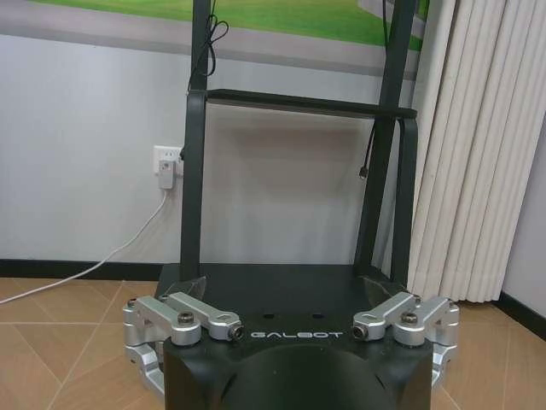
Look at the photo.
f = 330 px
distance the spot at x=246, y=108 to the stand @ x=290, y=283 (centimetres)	52
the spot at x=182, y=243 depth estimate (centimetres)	73
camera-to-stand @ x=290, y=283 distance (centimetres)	95
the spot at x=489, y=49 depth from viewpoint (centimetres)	87
